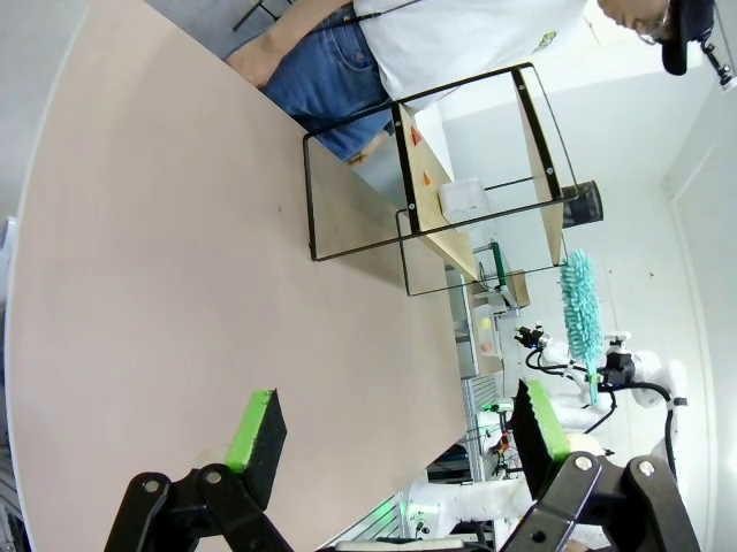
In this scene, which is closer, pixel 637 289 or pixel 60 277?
pixel 60 277

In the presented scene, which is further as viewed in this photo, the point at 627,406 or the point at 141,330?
the point at 627,406

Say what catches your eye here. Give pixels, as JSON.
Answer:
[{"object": "shelf", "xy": [552, 185]}]

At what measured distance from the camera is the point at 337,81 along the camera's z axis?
73.9 cm

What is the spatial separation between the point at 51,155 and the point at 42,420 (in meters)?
0.19

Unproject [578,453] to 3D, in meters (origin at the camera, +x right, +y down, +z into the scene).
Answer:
(0.056, 0.046, 0.095)

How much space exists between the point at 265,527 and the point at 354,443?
52.8 cm

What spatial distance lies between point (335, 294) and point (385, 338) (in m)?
0.18

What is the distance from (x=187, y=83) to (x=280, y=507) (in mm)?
475

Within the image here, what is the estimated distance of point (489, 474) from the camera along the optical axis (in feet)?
6.99

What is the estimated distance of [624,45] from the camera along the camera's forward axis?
158.6 centimetres

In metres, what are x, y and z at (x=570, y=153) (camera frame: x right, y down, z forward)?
(1.303, -0.834, 2.397)

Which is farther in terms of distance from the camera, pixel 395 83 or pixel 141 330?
pixel 395 83

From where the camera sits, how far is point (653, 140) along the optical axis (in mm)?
2155

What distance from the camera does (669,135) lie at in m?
2.07

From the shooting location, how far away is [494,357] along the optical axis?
237.8 cm

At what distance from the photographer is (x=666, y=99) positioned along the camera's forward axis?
1752mm

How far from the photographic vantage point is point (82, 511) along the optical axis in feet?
0.68
